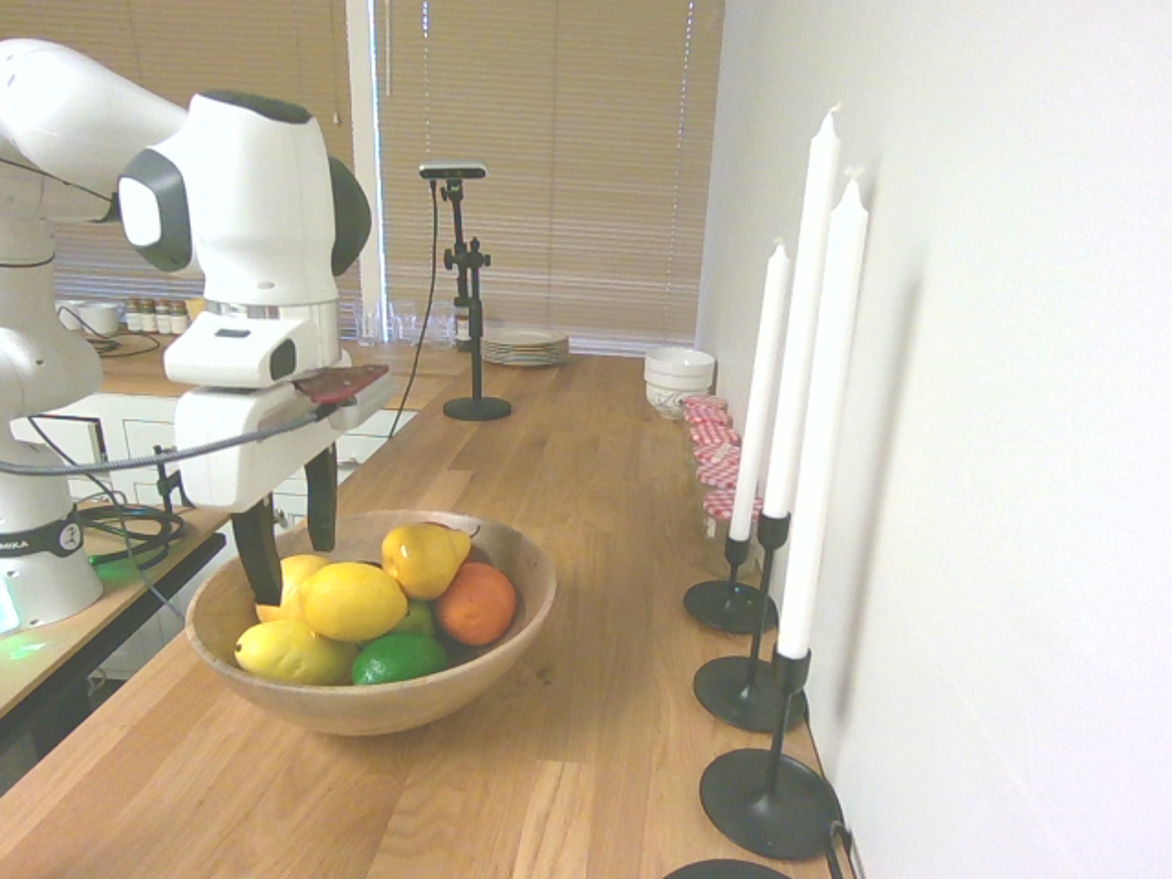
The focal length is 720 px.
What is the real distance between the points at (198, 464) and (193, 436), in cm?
1.7
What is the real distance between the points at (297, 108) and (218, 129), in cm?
5.0
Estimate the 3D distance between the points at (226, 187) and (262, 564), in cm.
25.4
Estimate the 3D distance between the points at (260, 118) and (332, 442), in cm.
25.4
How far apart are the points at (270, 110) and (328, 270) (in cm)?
10.3
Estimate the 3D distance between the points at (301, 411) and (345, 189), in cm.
18.6
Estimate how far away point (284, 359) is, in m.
0.464
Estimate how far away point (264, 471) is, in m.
0.478
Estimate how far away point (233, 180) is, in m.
0.440
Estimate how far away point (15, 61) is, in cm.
62.0
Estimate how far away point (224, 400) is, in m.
0.436
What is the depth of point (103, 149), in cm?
61.9
